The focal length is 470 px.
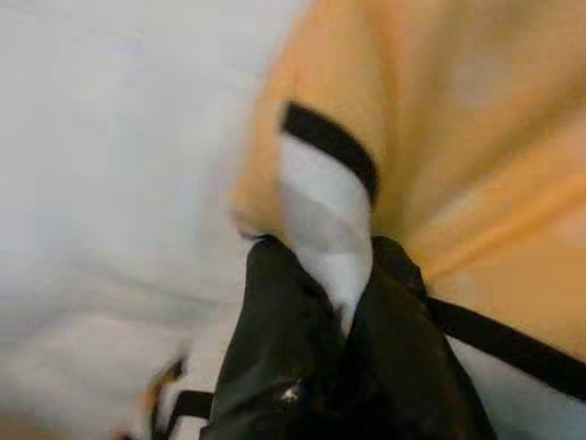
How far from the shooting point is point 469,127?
0.08 m

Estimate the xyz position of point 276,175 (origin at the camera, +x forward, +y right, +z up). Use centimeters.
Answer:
(6.7, -0.2, 0.6)

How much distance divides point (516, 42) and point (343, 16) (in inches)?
1.08

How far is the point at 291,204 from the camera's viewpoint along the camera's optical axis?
0.215ft

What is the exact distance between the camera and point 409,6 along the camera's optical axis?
0.07 m

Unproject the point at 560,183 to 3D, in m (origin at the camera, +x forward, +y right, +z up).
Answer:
(0.074, 0.043, 0.006)

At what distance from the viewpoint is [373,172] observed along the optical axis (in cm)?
6.9

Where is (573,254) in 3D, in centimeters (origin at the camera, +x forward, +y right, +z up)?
(7.2, 4.4, -0.6)

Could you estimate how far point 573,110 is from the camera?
73 mm

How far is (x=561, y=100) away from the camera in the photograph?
7.3 cm

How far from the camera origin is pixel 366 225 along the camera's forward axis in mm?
65

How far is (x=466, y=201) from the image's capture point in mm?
84

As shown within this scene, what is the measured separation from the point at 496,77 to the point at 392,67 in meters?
0.02

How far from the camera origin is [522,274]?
0.07 m

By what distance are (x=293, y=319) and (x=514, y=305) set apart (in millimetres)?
38

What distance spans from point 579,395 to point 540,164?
0.04m

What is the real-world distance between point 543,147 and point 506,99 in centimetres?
1.0
